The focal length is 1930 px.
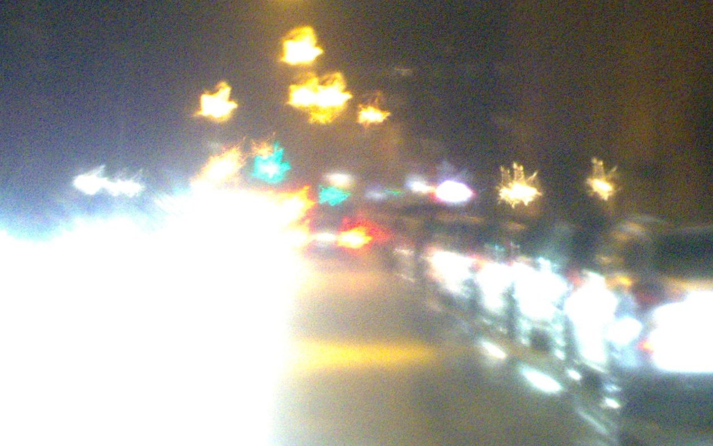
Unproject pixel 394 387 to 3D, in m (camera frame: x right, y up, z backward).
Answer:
(0.33, -1.42, -16.79)

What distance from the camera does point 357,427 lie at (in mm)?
13823

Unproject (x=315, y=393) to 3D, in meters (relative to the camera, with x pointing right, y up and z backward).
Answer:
(-0.35, -1.45, -16.56)

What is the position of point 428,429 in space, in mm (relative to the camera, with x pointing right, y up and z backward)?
(512, -1471, -13838)

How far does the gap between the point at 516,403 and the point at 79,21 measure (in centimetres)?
3852

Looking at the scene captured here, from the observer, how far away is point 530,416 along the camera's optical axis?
47.2 feet

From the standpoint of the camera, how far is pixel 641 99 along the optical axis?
7556 cm

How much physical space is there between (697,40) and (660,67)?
10.0 m

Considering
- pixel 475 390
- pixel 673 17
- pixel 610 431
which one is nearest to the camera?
pixel 610 431

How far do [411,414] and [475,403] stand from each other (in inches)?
46.4

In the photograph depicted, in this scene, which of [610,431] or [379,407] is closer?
[610,431]

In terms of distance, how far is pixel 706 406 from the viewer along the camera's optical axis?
532 inches

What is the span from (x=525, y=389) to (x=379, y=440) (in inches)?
144

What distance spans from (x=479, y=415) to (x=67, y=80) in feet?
207

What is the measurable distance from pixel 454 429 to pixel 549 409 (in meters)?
1.65

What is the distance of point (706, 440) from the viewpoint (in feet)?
43.9

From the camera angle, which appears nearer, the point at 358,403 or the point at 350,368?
the point at 358,403

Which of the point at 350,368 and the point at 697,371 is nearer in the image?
the point at 697,371

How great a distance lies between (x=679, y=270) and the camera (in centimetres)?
1356

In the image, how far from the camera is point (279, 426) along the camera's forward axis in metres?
14.2

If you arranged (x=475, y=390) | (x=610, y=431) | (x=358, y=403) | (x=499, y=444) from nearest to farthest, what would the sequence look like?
(x=499, y=444) → (x=610, y=431) → (x=358, y=403) → (x=475, y=390)

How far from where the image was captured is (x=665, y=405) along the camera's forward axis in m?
13.6

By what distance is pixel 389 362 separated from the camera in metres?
20.0
